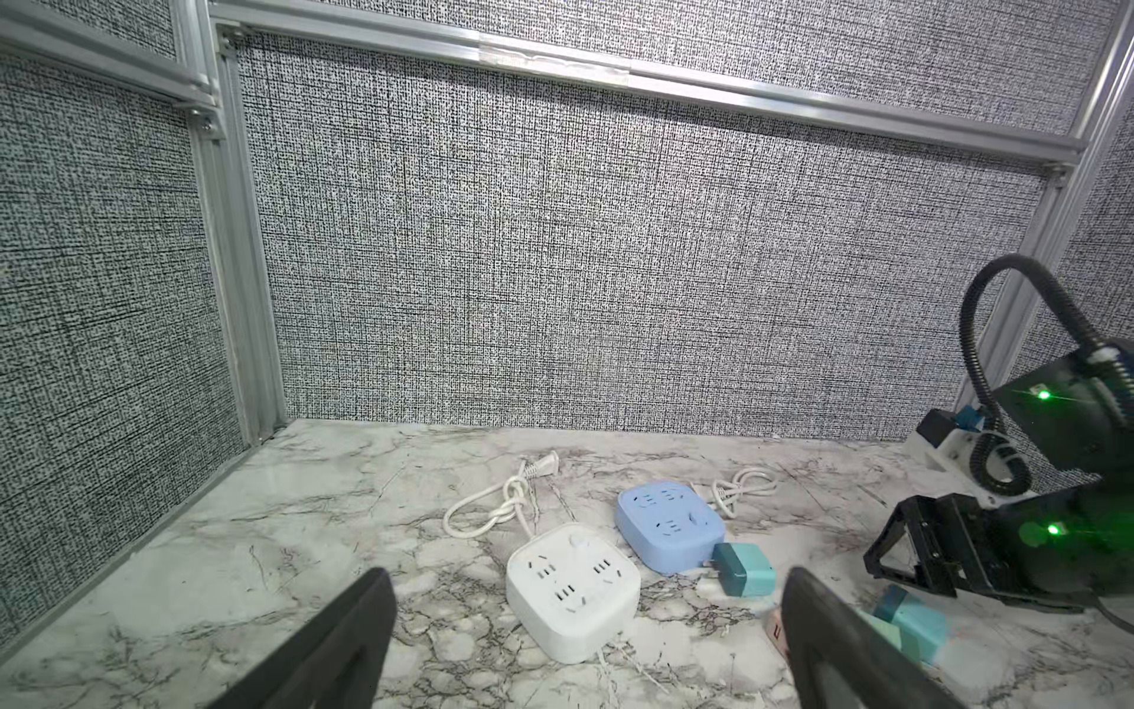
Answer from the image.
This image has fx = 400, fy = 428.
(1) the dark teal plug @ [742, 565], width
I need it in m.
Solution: About 0.051m across.
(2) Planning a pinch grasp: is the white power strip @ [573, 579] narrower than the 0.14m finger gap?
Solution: Yes
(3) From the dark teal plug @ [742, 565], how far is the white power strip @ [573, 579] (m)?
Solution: 0.161m
